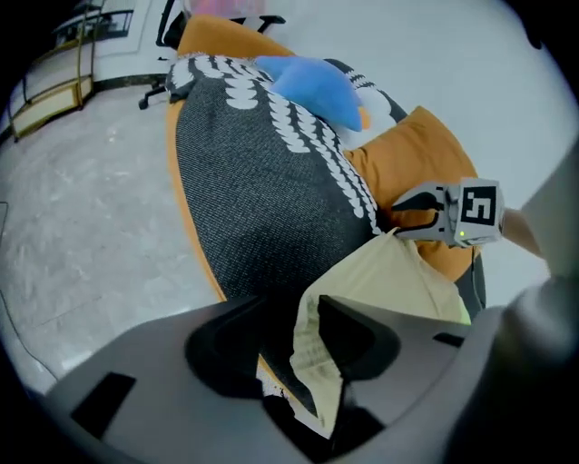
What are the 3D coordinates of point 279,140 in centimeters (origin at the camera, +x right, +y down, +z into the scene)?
(-1.4, -12.3, 16.4)

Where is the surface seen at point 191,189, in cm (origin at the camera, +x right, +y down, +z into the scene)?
(-9.1, -3.9, 10.7)

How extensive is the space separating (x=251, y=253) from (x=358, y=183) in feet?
0.89

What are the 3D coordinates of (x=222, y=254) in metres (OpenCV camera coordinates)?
(-0.053, 0.018, 0.102)

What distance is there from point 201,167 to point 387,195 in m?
0.37

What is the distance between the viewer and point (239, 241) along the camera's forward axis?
107mm

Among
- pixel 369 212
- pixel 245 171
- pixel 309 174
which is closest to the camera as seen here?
pixel 245 171

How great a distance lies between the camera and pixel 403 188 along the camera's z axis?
0.858ft

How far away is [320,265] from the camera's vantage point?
0.435ft

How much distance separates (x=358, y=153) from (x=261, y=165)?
29.1 cm

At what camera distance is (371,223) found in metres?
0.25

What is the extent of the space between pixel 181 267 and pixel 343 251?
0.18 m

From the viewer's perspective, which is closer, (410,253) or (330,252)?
(330,252)

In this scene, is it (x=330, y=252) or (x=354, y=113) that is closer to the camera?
(x=330, y=252)

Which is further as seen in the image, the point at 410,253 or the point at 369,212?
the point at 369,212

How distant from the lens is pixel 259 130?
0.15 m

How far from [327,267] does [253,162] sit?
133mm

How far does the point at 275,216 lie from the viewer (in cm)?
12.6

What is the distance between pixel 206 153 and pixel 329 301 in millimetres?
169

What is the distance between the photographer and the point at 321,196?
16.9 cm

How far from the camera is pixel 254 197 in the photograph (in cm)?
12.2

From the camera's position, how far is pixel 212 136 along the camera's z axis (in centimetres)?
11.9

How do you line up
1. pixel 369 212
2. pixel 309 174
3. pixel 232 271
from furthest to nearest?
pixel 369 212 → pixel 309 174 → pixel 232 271
